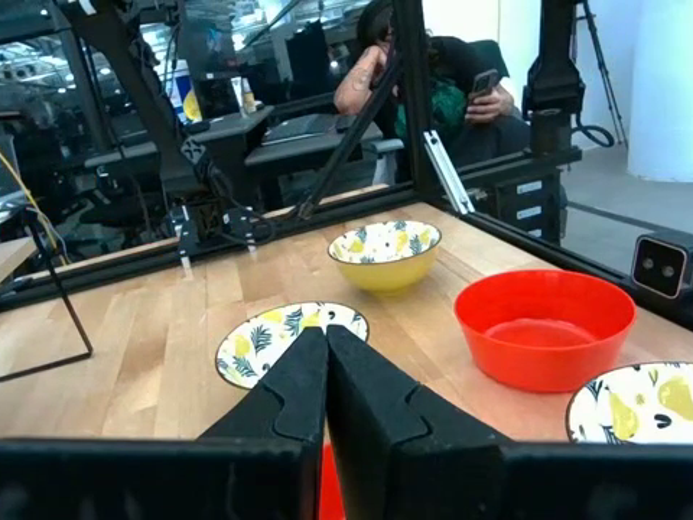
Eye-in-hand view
For someone looking through this camera's viewfinder, is the red mini bowl at <546, 319> on their right or left?
right
Which side of centre would the red mini bowl at <546, 319> appear on in a copy of this photo wrongly mirrored left-to-right twice, right or left?
right
